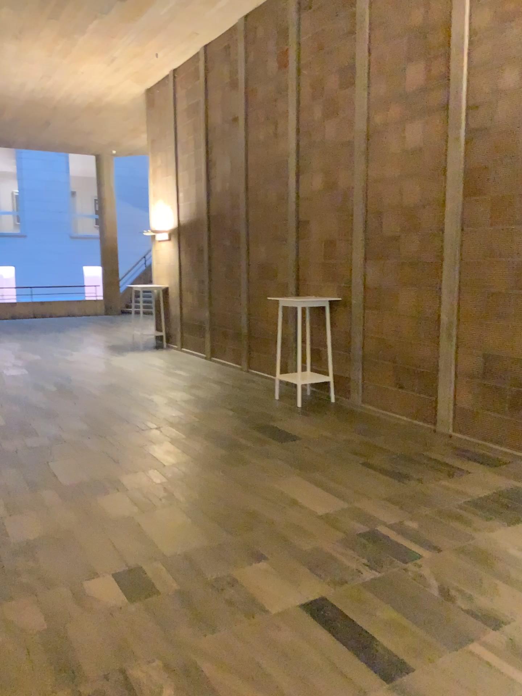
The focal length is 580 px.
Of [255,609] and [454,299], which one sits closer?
[255,609]

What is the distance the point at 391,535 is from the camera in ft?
10.8

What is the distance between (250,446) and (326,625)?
7.88ft

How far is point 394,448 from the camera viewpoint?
478cm

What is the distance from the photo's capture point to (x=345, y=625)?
248 centimetres

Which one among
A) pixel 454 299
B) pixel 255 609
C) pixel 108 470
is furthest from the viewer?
pixel 454 299

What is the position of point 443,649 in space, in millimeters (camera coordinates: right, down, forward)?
(738, 1246, 2322)

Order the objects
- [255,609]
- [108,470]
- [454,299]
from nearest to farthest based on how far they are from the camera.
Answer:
[255,609] → [108,470] → [454,299]

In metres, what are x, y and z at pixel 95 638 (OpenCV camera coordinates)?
(-0.68, 1.23, 2.38)

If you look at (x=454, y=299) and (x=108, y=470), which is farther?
(x=454, y=299)

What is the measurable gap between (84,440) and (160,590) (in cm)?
243

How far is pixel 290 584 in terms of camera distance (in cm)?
279

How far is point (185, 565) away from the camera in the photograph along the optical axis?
295 centimetres

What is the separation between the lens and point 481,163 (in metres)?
4.61

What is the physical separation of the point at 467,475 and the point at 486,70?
315cm

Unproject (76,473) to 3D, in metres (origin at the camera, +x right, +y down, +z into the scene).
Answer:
(-1.35, 0.97, 4.23)

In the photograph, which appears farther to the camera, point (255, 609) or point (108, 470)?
point (108, 470)

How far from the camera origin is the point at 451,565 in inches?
116

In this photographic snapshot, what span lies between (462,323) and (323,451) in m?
1.60

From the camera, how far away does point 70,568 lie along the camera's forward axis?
9.61 ft

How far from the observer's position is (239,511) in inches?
142

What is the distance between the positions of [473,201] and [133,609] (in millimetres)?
3901

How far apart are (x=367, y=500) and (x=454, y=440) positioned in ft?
5.00
